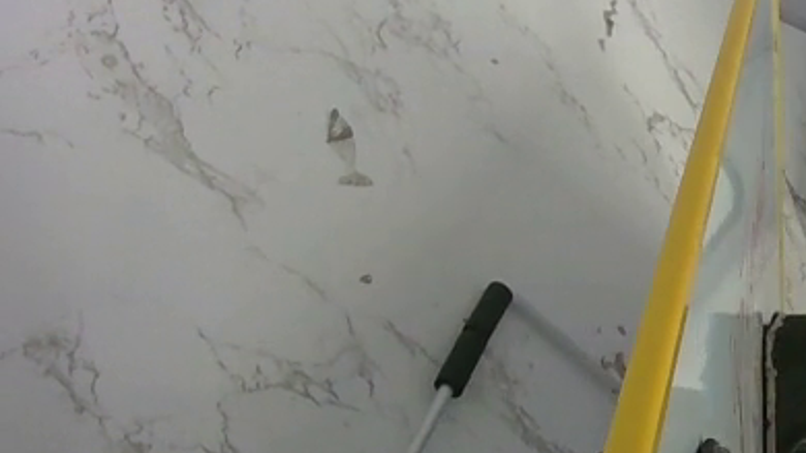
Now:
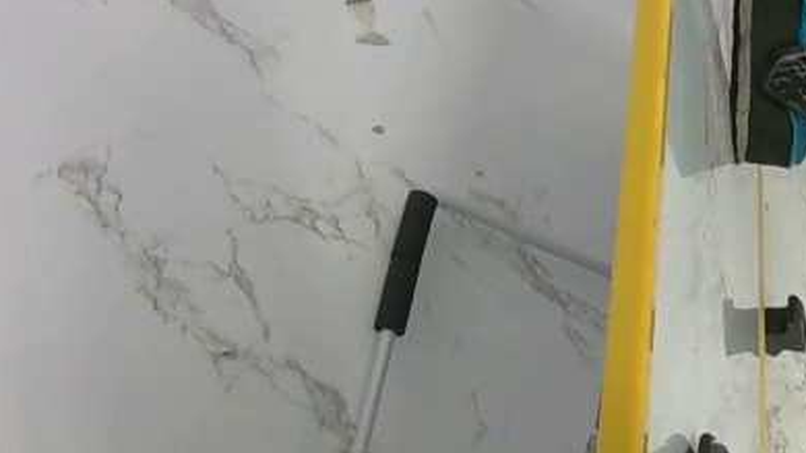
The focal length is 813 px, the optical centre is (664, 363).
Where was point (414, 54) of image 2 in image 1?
[396, 195]
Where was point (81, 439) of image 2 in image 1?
out of view
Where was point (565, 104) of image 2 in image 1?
[540, 243]
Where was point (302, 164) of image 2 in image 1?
[291, 322]
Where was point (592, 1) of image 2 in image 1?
[557, 134]
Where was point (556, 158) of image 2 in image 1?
[535, 300]
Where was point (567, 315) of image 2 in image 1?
out of view
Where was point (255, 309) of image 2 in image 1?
out of view
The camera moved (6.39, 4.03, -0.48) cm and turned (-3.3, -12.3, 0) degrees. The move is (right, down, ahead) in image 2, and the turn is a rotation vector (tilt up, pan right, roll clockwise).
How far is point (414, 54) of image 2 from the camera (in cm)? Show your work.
In image 1: (396, 195)
Lens distortion: small
With the camera's turn undone = (396, 195) rotated by (3.3, 12.3, 0) degrees = (577, 154)
Parallax in x = 577 - 414 = 163 px
Pixels from centre = 577 - 664 = -87 px
Depth = (focal length × move right - pixels from centre × move ahead) / parallax = (813 × 6.39 - (-87) × (-0.48)) / 163 = (5195.07 - 41.76) / 163 = 5153.31 / 163 = 31.6 cm
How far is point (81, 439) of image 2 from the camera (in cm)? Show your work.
In image 1: out of view, so can't triangulate
Depth ≈ 22.2 cm
